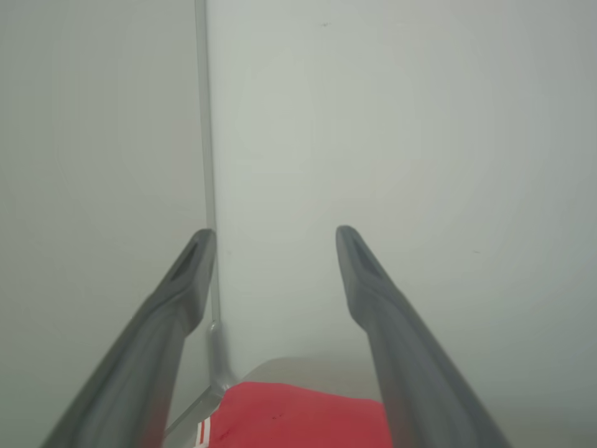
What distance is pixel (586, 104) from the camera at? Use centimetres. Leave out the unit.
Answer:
43.0
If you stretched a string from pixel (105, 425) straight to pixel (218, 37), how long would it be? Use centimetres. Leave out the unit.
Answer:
78.3
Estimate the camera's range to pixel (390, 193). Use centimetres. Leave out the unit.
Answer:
57.8
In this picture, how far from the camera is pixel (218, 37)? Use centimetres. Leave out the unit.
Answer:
66.7
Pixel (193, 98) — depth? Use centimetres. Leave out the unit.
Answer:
66.3
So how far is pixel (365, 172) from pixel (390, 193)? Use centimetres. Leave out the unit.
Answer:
6.1
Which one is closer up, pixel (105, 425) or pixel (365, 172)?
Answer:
pixel (105, 425)
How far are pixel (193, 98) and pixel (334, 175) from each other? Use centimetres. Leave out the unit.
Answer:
36.3
